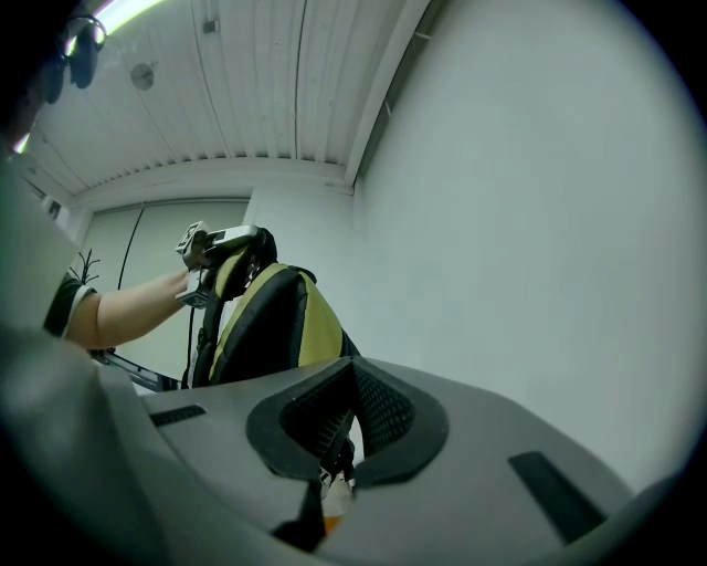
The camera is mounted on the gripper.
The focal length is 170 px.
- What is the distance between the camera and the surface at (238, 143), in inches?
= 41.0
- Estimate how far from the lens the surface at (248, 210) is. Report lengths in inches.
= 46.8
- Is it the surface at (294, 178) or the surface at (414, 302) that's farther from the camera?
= surface at (294, 178)
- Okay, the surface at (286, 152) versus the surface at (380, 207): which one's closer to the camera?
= surface at (380, 207)
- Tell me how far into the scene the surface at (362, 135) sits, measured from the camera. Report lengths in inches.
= 36.2
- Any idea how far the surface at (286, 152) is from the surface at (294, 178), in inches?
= 10.6
